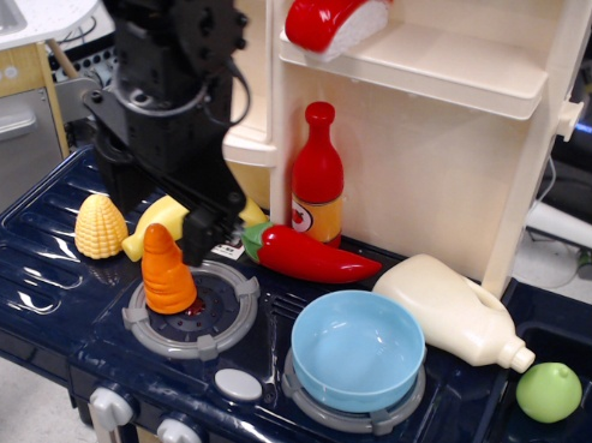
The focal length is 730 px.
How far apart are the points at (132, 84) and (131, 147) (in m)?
0.04
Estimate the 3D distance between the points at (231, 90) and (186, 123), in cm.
3.0
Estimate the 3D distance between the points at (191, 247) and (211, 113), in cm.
7.1
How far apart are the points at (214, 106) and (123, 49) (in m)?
0.06
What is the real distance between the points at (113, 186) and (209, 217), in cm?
6.8
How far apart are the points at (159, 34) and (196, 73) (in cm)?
2.2
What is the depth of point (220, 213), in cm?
35.4
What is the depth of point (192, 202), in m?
0.36
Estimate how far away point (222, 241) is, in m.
0.40
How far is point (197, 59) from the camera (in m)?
0.29
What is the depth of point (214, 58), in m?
0.30
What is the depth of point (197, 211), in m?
0.35
